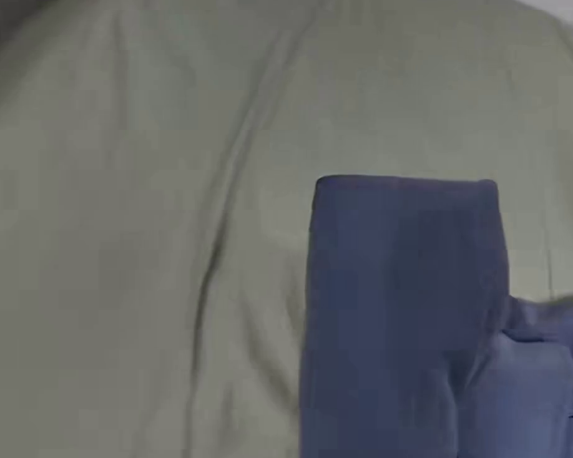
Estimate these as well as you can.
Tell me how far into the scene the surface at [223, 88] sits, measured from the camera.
37.6 centimeters

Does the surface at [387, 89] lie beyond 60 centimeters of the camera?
No

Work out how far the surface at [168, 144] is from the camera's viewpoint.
32.9 centimeters

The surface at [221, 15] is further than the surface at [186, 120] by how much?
15.1 centimeters

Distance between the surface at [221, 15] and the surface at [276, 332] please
49.5 centimeters

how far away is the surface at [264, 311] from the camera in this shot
23.3 centimeters

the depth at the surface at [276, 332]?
22.4 centimeters

